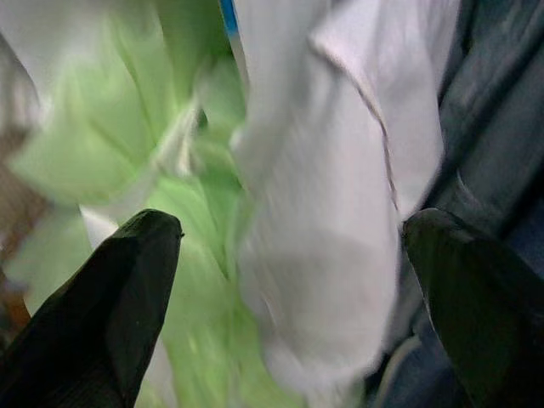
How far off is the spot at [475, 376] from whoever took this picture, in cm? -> 7.2
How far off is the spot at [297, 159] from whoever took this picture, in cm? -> 15.9
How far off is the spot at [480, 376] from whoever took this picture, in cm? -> 7.1
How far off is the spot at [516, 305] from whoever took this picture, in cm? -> 6.0
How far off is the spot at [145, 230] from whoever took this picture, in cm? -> 8.2
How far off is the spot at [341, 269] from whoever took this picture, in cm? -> 16.4
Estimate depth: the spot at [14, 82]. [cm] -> 25.1
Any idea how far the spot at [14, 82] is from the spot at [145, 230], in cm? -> 24.9
